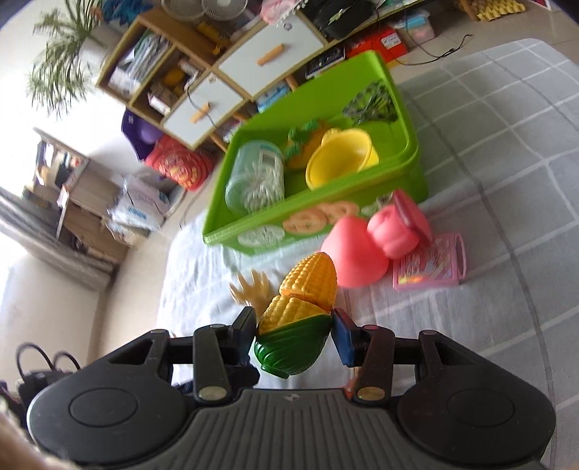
**what is distance of pixel (217,207) to the camera
I need it in cm. Tell me briefly.**
Close to 32.5 cm.

**What is the direct line distance between pixel (217,207) and pixel (358,363) (cm)? Tell me briefly.**
Looks like 27.7 cm.

**How far away from the viewer does pixel (127,199) sit (cm)? Tell me briefly.**
That's 140.8 cm.

**is pixel (193,82) behind pixel (450,418) depth-wise
True or false?**
True

**Is pixel (482,377) more than 10 cm from where the picture was taken? True or false?**
False

**How far back from the lens is pixel (358,363) (cm)? Tell me briefly.**
Approximately 9.5 cm.

